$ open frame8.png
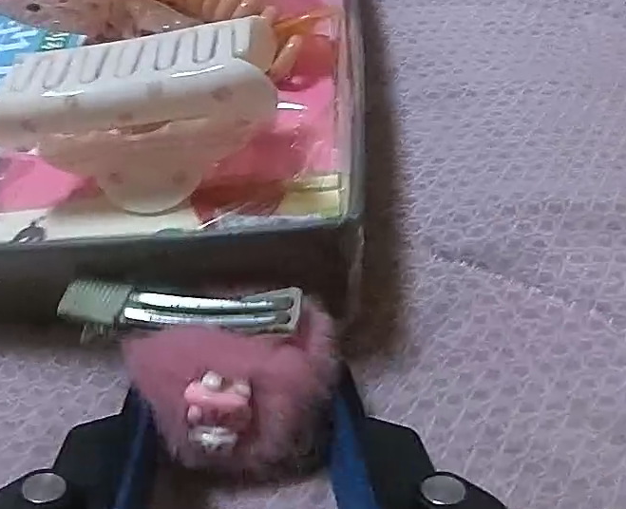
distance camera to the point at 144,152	141 millimeters
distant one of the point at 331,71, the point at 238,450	the point at 331,71
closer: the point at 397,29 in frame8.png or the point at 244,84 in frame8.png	the point at 244,84 in frame8.png
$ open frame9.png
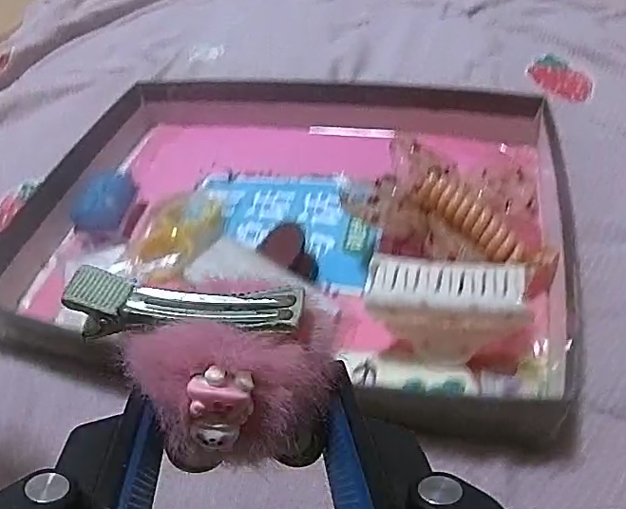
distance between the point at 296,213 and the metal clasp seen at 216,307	231 millimeters
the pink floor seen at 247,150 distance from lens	397 millimeters
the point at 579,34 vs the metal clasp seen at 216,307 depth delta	365 millimeters
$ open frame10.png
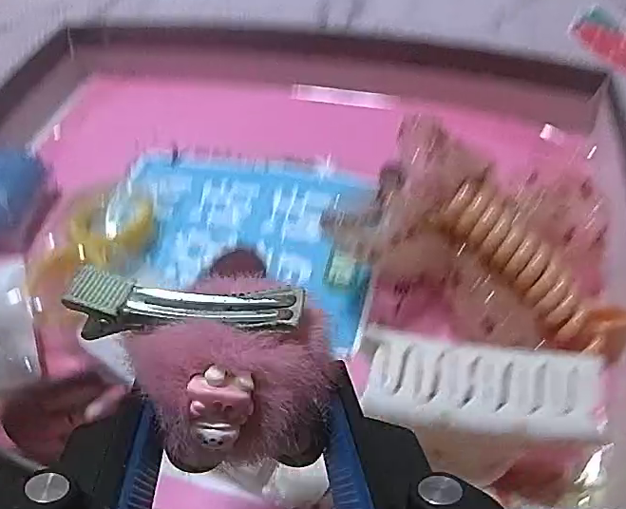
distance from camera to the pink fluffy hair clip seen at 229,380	98 millimeters
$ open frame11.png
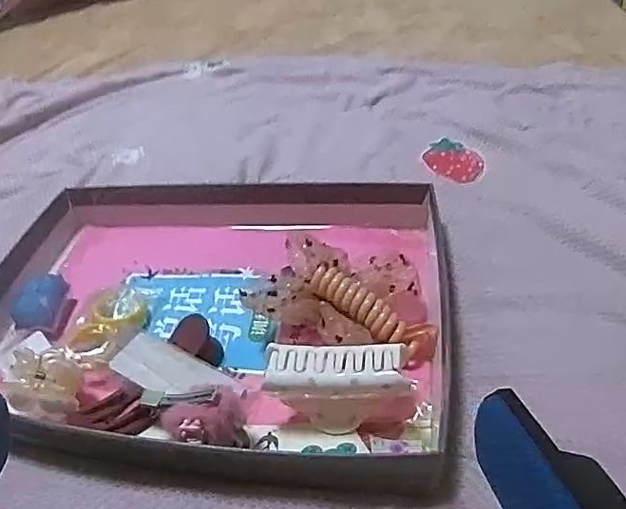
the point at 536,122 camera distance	544 millimeters
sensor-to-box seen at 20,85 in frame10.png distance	276 millimeters
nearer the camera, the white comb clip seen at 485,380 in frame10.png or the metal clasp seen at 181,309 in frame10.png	the metal clasp
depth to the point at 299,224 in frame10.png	234 millimeters
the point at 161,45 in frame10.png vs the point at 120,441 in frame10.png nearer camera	the point at 120,441 in frame10.png
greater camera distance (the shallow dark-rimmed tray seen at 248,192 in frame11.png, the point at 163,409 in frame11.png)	the shallow dark-rimmed tray seen at 248,192 in frame11.png
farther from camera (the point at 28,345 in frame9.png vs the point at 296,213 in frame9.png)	the point at 296,213 in frame9.png
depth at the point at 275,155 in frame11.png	530 millimeters
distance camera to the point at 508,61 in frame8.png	176 millimeters
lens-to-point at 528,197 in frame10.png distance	199 millimeters
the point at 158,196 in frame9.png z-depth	371 millimeters
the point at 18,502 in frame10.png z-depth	69 millimeters
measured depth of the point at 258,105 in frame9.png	408 millimeters
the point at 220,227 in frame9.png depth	334 millimeters
